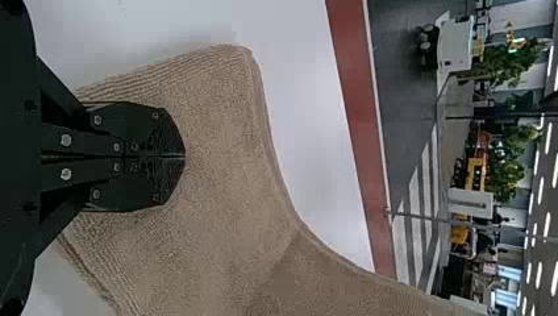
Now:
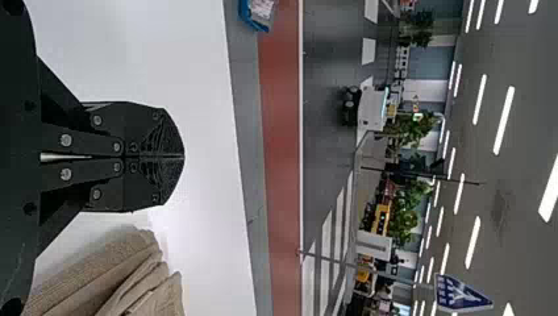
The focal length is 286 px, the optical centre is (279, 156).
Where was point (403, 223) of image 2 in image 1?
[504, 176]
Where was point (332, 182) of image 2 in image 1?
[414, 138]
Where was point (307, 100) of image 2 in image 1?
[376, 47]
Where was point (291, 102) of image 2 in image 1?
[359, 50]
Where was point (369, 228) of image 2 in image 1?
[462, 185]
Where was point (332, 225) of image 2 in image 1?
[419, 184]
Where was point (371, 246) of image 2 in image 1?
[468, 204]
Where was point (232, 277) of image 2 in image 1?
[342, 207]
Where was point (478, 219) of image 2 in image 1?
out of view
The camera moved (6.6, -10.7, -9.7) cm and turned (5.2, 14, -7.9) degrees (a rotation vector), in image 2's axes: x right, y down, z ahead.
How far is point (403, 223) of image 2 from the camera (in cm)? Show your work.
Same point in image 1: (504, 176)
Lens distortion: small
Without the rotation = (504, 176) rotated by (-5.2, -14, 7.9) degrees = (404, 220)
Disparity in y = 220 - 223 = -3 px, too small to triangulate
Depth by eye ≈ 1011.7 cm
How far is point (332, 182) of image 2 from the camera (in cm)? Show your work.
Same point in image 1: (414, 138)
Lens distortion: small
Without the rotation = (414, 138) rotated by (-5.2, -14, 7.9) degrees = (336, 177)
Disparity in y = 177 - 182 = -5 px, too small to triangulate
Depth by eye ≈ 494.0 cm
